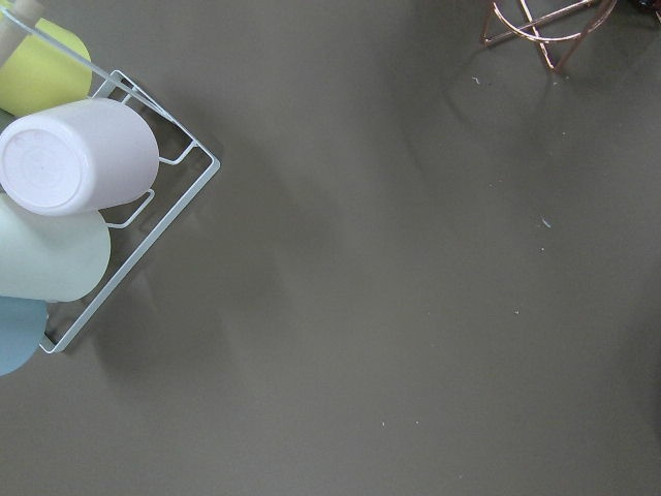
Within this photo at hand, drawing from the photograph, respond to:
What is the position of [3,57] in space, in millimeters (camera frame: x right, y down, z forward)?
(-181, -107, 264)

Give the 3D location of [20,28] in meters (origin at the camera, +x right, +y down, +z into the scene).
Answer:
(-0.170, -0.122, 0.261)

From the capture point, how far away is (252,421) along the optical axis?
401mm

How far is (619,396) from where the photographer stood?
1.172 feet

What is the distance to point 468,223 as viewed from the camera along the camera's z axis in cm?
38.3

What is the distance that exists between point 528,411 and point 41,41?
1.421 feet

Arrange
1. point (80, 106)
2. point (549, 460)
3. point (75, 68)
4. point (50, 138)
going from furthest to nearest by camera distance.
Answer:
point (549, 460) > point (75, 68) > point (80, 106) > point (50, 138)

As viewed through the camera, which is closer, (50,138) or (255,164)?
(50,138)

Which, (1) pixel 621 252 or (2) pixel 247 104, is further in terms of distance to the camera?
(2) pixel 247 104

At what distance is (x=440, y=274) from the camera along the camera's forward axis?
15.11 inches

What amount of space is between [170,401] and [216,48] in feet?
1.023

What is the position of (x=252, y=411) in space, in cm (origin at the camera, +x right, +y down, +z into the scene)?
(-6.5, 13.4, 40.1)

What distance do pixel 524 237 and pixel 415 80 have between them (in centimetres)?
15.5

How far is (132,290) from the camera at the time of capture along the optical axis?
42.5 centimetres

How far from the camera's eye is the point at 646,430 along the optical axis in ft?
1.157

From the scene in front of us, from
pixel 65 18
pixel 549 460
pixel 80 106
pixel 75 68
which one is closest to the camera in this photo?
pixel 80 106

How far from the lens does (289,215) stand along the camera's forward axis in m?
0.406

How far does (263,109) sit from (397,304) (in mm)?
202

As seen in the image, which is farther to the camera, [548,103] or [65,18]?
[65,18]

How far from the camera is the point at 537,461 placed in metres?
0.363

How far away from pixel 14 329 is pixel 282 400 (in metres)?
0.202

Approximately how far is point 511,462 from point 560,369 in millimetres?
80

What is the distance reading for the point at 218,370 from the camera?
0.408 metres
